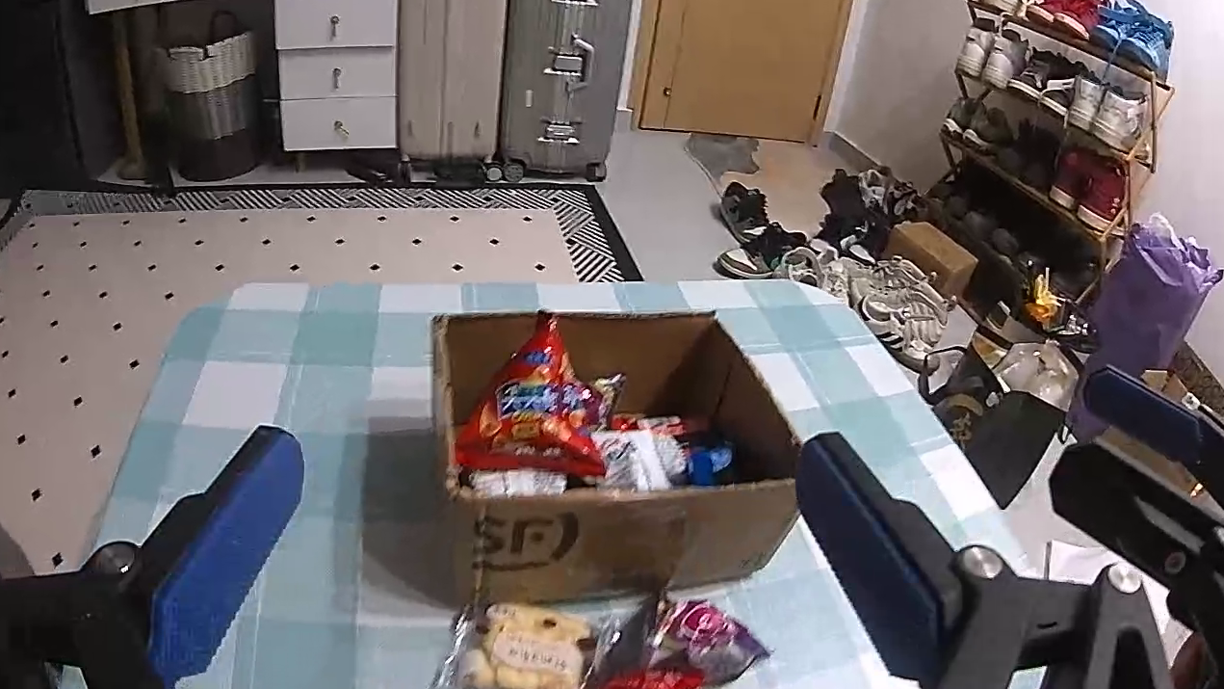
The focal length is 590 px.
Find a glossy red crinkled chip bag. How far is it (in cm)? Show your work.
Position in the image: (534, 408)
Endpoints: (529, 468), (539, 314)
Span in the image = √((539 - 529)² + (468 - 314)²) = 154 px
Physical span ≈ 9.4 cm
Depth = focal length · physical span / span in the image = 590 · 9.4 / 154 = 36.0 cm
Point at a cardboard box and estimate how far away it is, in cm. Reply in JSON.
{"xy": [925, 247], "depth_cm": 142.5}
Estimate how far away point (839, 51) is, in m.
2.33
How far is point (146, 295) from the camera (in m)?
1.20
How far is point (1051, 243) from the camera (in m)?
1.23
